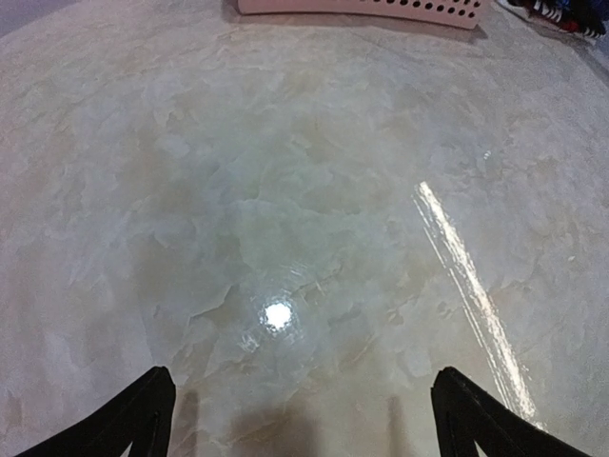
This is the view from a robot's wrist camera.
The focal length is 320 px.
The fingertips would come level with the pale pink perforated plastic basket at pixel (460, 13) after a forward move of 28.6 cm.
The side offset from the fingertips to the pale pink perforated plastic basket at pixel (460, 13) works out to 17.2 cm right.
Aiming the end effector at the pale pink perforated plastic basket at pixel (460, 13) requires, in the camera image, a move up.
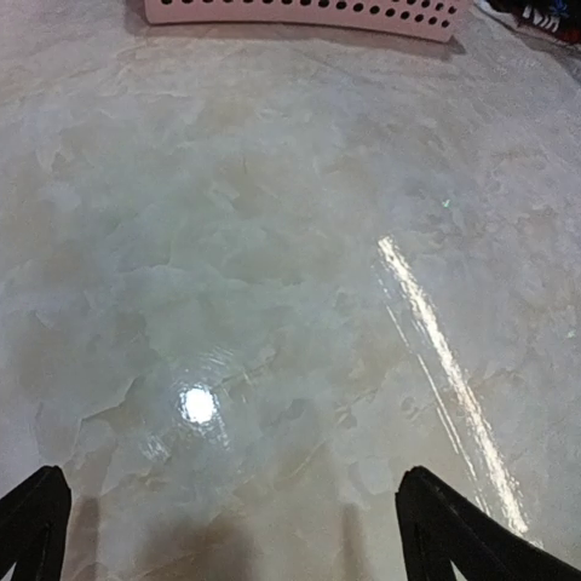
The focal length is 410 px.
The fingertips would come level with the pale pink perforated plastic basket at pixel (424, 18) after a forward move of 28.1 cm.
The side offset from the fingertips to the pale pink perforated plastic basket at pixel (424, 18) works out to 16.1 cm right.
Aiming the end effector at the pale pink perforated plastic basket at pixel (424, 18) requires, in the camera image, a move up.
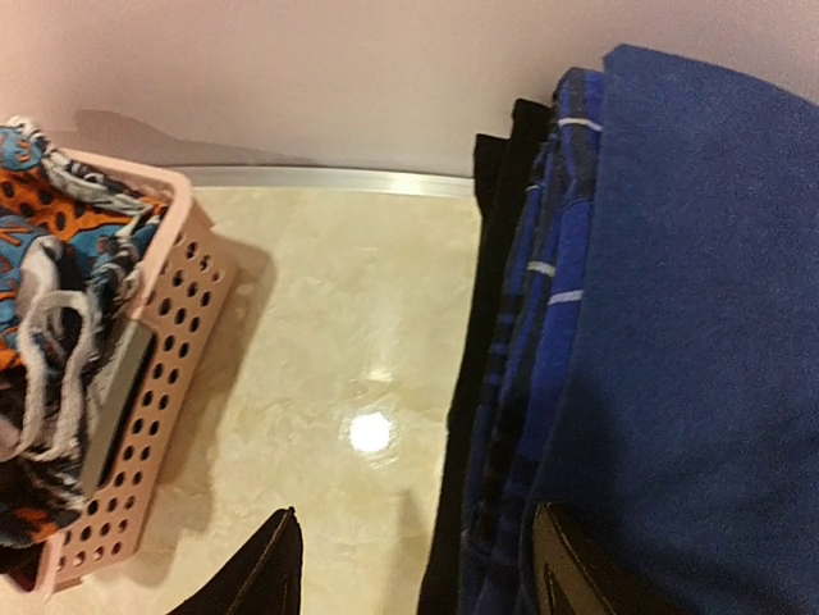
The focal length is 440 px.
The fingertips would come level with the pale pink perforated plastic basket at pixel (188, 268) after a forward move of 11.2 cm.
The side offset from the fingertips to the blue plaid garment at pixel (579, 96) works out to 5.7 cm right.
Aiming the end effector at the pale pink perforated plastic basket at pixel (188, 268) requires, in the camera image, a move up.
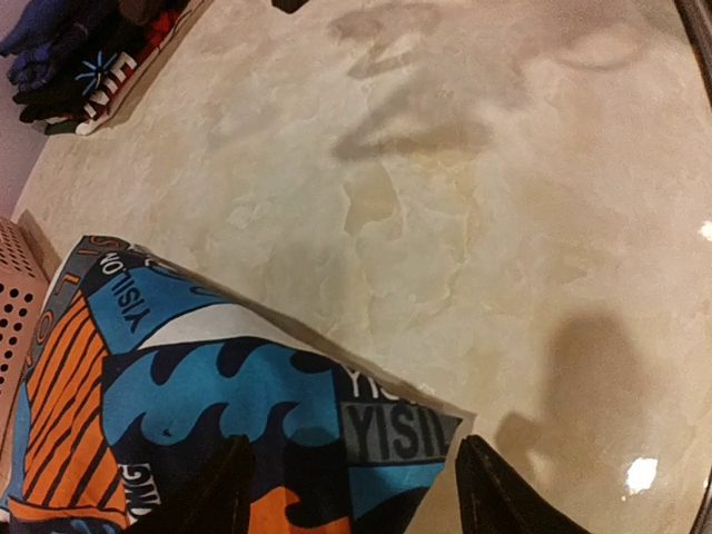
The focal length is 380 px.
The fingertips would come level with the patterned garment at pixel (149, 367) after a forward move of 3.4 cm.
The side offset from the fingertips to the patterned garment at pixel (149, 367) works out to 7.6 cm left.
